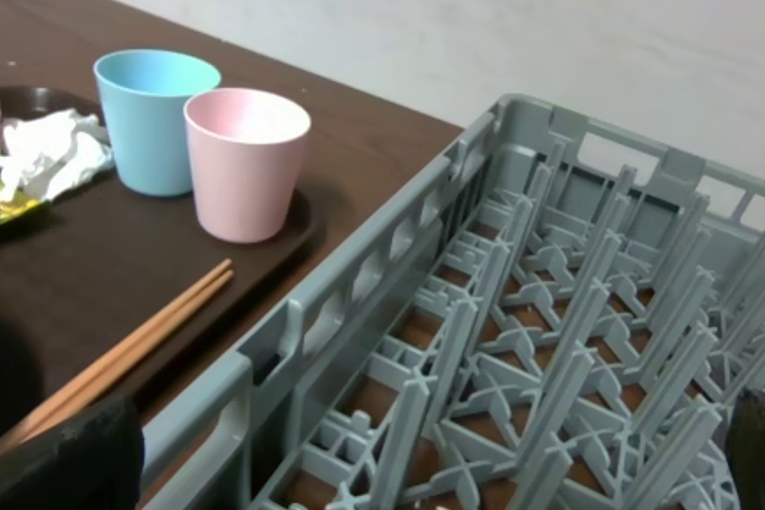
How far is the cup at (x=152, y=80) displaced sideways from the gripper fingers in inches?
Answer:
left: 7.9 in
how far the brown tray at (x=50, y=289) from gripper fingers
Give it in inches.
Answer:
12.0 in
From the fingertips, how far forward (along the gripper axis) is the cup at (x=152, y=80) in inches?
Answer:
13.0 in
